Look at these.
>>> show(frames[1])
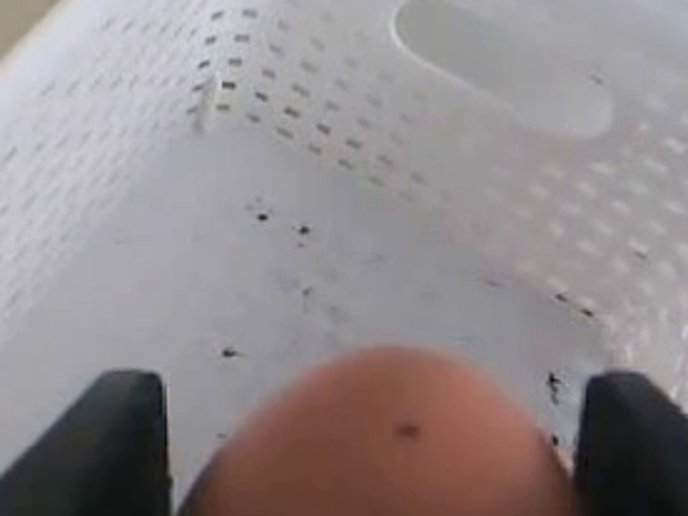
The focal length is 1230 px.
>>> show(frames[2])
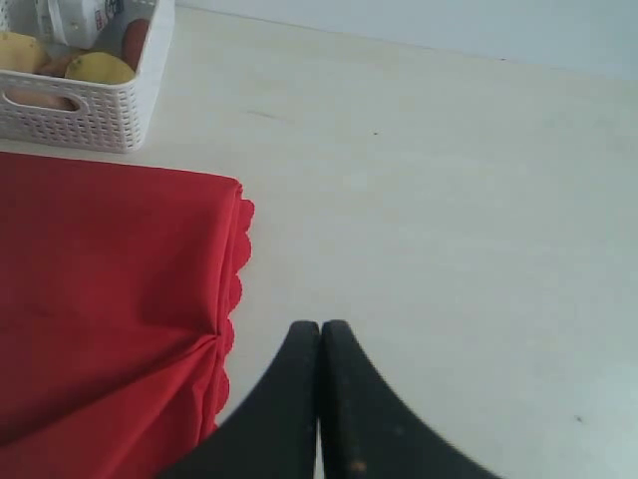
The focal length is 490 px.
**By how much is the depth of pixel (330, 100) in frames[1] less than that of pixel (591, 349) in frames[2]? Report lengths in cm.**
13.0 cm.

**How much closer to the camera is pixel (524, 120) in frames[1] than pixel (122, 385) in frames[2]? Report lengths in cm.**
5.6 cm.

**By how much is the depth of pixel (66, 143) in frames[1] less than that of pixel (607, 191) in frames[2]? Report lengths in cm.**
29.6 cm.

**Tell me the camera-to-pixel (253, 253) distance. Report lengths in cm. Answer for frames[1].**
28.8 cm.

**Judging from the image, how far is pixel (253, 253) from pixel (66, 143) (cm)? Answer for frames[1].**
7.0 cm.

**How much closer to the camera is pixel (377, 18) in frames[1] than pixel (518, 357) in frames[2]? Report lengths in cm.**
13.7 cm.

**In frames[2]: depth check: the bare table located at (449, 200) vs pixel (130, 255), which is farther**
The bare table located at (449, 200).

